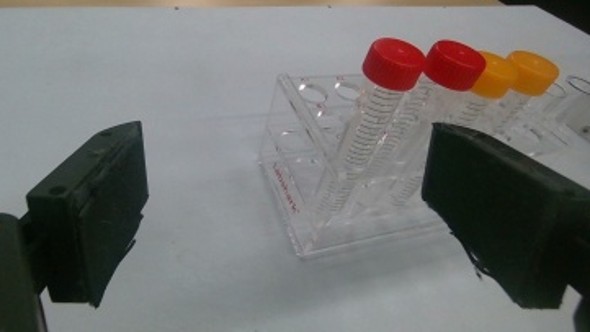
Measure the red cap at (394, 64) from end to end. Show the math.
Actual span ≈ 2.0 cm
Opposite edges: (368, 51), (418, 76)
Span in the image = sqrt((418 - 368)^2 + (76 - 51)^2) = 56 px
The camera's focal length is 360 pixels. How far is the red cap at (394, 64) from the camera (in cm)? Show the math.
Distance from the camera = focal length * actual span / span in the image = 360 * 2.0 / 56 = 12.9 cm
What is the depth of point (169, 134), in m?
0.261
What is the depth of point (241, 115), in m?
0.288
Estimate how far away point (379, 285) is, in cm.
20.1
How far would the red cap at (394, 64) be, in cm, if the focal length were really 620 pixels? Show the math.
Distance from the camera = focal length * actual span / span in the image = 620 * 2.0 / 56 = 22.1 cm
